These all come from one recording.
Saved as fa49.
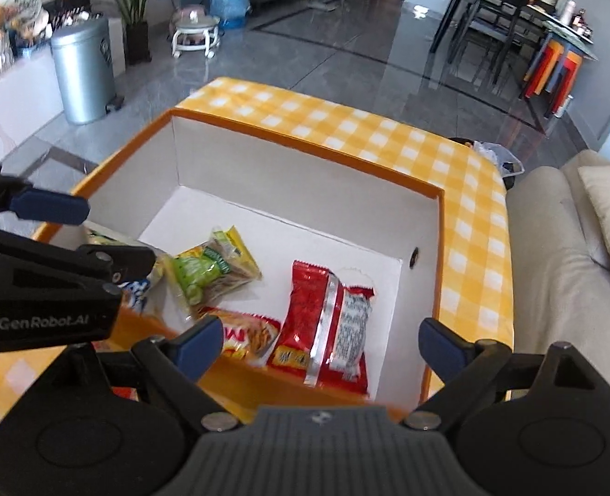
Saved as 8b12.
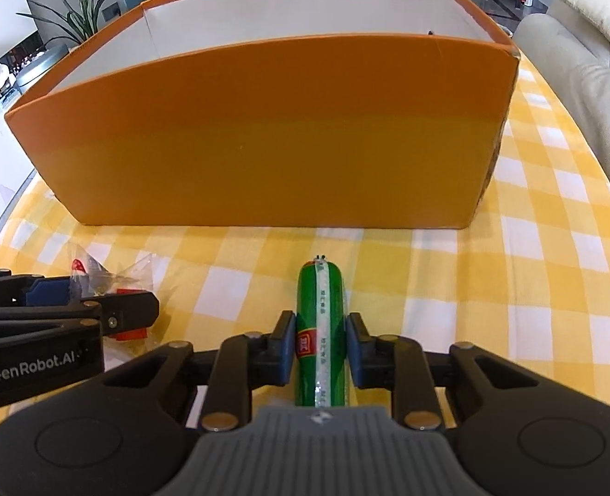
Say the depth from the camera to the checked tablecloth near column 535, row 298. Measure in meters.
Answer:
0.16 m
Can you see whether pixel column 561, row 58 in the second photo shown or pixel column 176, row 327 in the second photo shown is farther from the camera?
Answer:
pixel column 561, row 58 in the second photo shown
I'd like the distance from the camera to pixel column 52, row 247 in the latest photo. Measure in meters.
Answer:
0.23 m
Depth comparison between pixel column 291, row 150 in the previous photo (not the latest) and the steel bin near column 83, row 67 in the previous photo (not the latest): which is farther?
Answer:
the steel bin near column 83, row 67 in the previous photo (not the latest)
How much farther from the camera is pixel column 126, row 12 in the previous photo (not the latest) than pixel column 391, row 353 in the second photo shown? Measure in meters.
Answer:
1.19 m
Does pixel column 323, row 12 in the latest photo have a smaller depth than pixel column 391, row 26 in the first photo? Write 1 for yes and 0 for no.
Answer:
1
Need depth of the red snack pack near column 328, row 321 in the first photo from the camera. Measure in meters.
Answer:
0.29 m
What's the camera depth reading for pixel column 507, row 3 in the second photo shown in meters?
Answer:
1.72 m
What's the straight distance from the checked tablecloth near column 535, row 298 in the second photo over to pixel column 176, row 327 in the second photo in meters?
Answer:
0.20 m
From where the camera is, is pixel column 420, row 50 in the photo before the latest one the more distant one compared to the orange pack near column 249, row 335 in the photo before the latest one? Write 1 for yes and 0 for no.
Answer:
1
